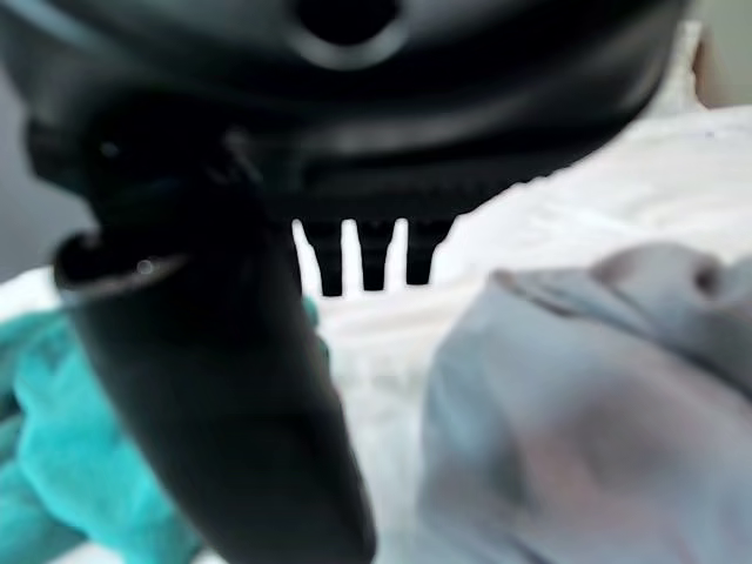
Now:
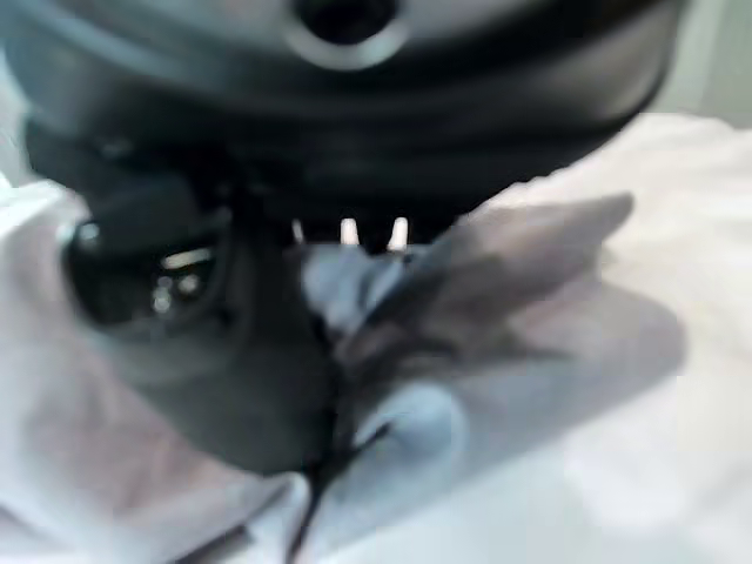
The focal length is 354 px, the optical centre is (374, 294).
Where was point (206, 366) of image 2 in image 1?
moved
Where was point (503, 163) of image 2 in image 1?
on the gripper
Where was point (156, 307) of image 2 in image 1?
moved
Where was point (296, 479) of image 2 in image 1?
out of view
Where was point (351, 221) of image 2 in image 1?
on the gripper
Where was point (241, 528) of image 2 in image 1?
out of view
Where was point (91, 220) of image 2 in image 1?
on the gripper
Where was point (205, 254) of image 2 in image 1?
moved
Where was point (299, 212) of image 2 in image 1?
on the gripper
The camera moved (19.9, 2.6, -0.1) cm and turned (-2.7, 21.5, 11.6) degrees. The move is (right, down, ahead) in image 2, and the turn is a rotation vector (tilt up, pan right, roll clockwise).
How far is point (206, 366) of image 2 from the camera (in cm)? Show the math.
Match in image 1: it moved, so can't triangulate
Depth ≈ 6.8 cm
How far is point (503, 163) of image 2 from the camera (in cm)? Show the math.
Match in image 1: it moves with the camera, so can't triangulate
Depth ≈ 6.2 cm
